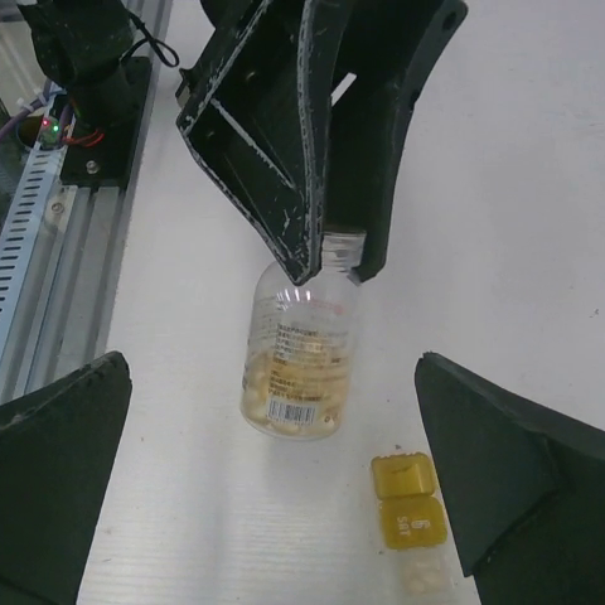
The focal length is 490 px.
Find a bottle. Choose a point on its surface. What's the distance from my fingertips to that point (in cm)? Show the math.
Where the fingertips would meet: pixel (273, 364), depth ≈ 14.9 cm
Bottle: pixel (303, 324), depth ≈ 20.3 cm
Forward = object depth − fingertip depth = 20.3 − 14.9 = 5.4 cm
Right of the fingertips ≈ 1.2 cm
Down from the fingertips ≈ -1.0 cm
Total distance = √(forward² + right² + down²) = √(5.4² + 1.2² + (-1.0)²) = 5.6 cm
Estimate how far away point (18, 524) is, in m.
0.09
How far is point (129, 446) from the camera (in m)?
0.37
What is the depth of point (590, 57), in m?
0.56
